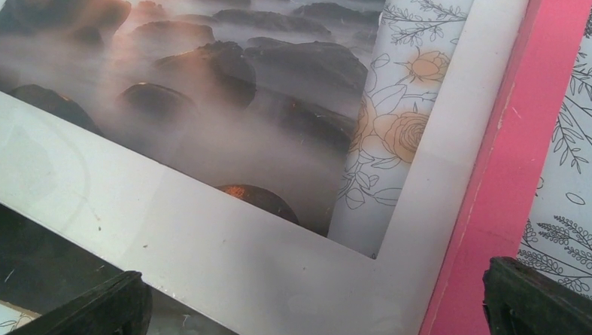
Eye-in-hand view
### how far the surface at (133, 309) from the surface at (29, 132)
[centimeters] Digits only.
14.3

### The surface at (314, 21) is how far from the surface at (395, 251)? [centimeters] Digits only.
12.2

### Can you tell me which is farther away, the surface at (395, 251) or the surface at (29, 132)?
surface at (29, 132)

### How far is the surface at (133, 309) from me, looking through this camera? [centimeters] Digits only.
8.4

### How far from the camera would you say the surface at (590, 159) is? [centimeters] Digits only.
14.4

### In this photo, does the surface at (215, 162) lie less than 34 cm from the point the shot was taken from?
Yep.

